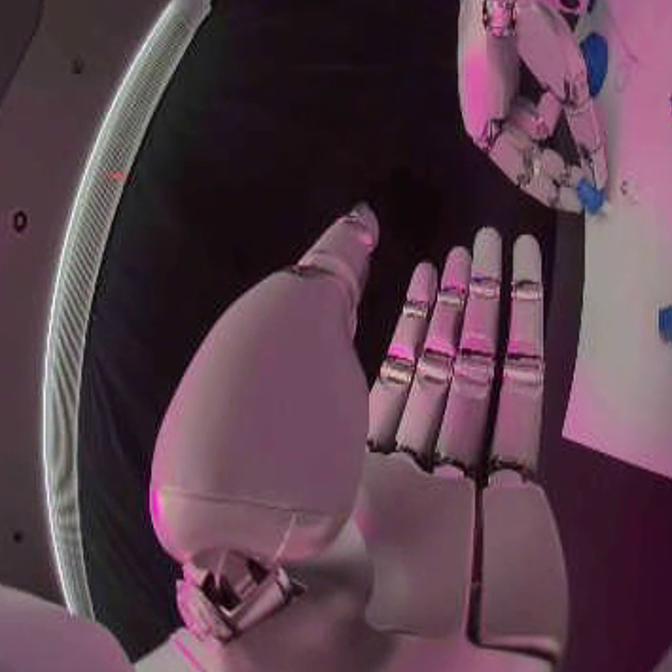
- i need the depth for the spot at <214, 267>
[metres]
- It's roughly 0.470 metres from the lens.
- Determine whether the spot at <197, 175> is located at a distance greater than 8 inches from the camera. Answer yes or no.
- yes
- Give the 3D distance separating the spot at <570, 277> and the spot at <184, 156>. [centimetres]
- The distance is about 81.5 centimetres.
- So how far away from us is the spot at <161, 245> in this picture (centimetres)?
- 52.0 centimetres.
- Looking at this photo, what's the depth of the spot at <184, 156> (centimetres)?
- Roughly 54.4 centimetres.
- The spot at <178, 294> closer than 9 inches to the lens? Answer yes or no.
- no
